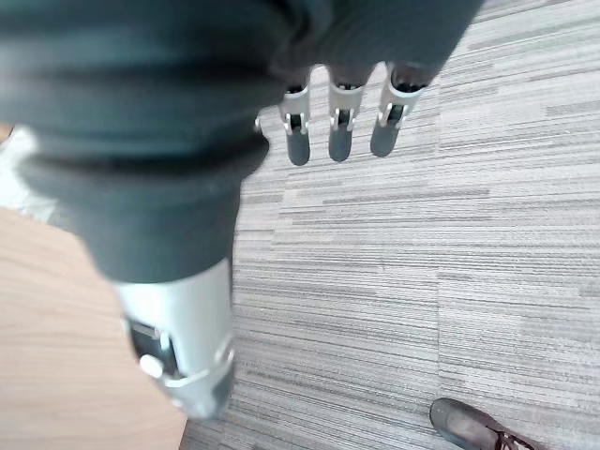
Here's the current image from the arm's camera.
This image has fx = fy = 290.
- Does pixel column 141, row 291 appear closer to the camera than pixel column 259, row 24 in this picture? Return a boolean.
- False
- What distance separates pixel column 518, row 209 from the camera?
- 609mm.
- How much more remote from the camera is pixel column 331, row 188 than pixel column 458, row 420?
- 345mm.
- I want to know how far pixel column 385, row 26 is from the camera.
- 66mm.
